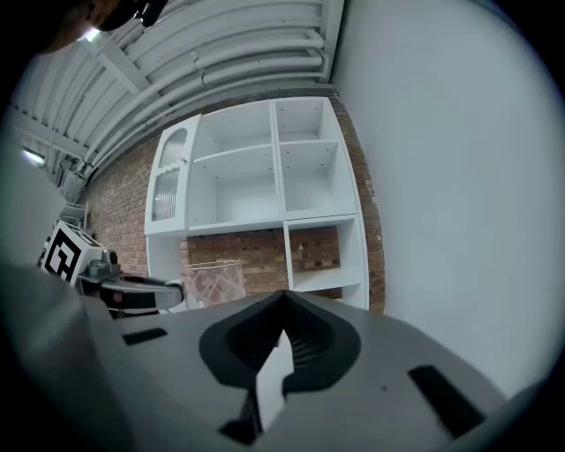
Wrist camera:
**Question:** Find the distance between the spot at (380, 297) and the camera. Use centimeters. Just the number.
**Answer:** 71.0

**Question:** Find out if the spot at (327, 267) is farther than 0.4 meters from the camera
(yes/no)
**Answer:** yes

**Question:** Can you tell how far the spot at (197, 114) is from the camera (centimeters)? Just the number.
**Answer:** 98.7

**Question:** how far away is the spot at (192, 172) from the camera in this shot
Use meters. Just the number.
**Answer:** 0.533

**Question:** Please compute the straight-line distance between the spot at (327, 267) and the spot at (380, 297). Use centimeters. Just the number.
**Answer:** 45.1

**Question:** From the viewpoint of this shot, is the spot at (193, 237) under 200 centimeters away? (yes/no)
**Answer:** yes

